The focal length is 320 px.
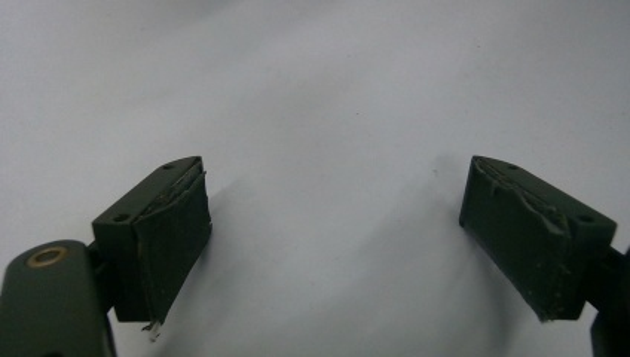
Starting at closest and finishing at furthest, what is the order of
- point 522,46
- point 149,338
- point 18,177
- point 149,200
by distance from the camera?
point 149,200, point 149,338, point 18,177, point 522,46

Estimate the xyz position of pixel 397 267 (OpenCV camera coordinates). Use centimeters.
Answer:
(2.5, 2.6, 9.7)

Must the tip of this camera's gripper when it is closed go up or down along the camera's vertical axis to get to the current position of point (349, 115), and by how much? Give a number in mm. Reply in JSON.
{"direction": "up", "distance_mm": 26}

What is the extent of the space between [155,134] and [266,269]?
0.065m

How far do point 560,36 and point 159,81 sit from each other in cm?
17.0

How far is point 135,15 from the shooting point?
0.476ft

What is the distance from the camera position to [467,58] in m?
0.133

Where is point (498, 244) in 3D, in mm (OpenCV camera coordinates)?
(44, 16, 77)

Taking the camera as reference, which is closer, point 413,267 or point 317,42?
point 413,267

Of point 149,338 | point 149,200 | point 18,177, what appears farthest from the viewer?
point 18,177

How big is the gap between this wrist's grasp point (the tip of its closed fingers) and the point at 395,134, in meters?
0.027

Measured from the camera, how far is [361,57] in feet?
0.438

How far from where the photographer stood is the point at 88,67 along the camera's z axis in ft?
0.432

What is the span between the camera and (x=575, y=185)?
108 mm

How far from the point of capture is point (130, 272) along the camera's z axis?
0.206 ft

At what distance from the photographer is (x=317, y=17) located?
144mm

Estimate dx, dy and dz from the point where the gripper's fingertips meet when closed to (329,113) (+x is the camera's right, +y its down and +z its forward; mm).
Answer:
(-5, -26, 9)

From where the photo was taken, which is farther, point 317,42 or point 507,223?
point 317,42

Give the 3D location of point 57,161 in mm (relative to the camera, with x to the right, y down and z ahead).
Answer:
(-91, -6, 112)

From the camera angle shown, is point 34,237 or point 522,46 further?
point 522,46

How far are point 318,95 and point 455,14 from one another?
0.078m

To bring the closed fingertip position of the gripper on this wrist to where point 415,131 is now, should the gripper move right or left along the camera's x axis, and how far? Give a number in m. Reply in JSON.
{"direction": "right", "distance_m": 0.027}

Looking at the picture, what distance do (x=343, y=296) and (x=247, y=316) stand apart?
28 millimetres

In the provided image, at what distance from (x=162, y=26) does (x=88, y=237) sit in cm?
9.6

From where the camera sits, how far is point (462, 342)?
88mm

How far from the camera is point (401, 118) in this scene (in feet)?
0.394

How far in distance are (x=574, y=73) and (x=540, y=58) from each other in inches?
0.55
